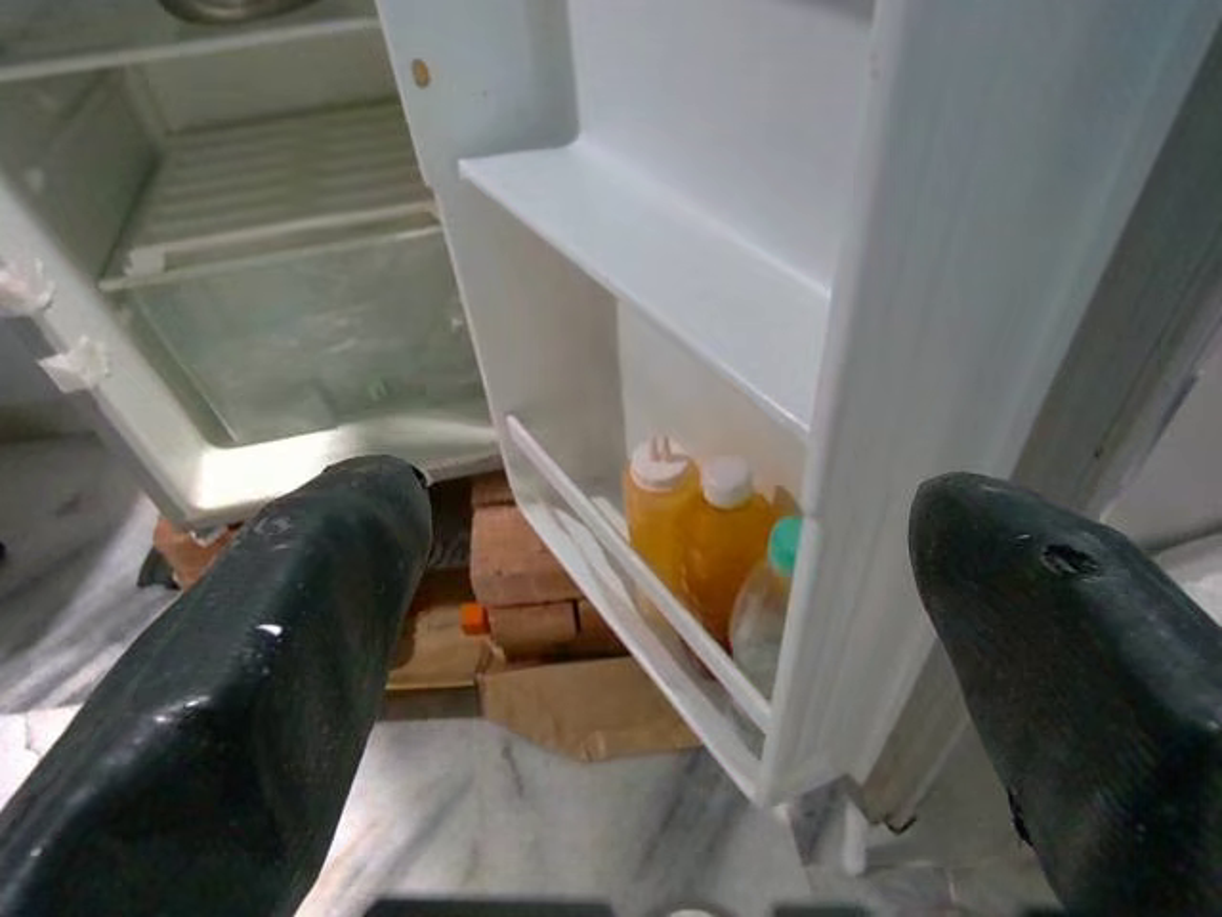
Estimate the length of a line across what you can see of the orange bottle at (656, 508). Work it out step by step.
True span: about 8.6 cm
Edge pixels: (645, 560), (672, 441)
Span in the image = sqrt((672 - 645)^2 + (560 - 441)^2) = 122 px
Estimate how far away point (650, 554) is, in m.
0.54
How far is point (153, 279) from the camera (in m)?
0.68
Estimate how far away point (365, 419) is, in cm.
85.5
